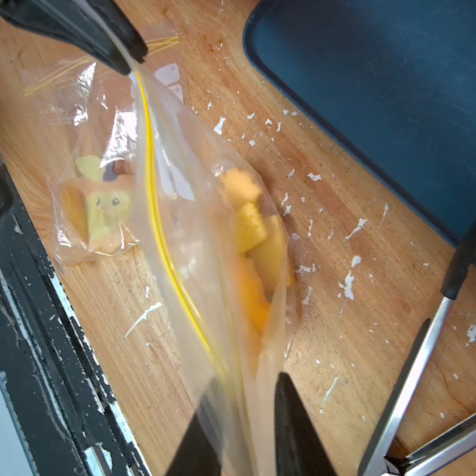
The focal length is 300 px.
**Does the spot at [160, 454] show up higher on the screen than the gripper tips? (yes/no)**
No.

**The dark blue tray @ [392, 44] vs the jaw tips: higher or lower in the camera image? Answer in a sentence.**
In the camera image, the dark blue tray @ [392, 44] appears higher than the jaw tips.

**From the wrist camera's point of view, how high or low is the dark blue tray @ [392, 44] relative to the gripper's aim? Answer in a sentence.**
It's 9.8 cm up.

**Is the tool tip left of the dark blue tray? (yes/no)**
Yes.

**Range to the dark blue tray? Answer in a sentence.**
The dark blue tray sits about 24.4 cm away.

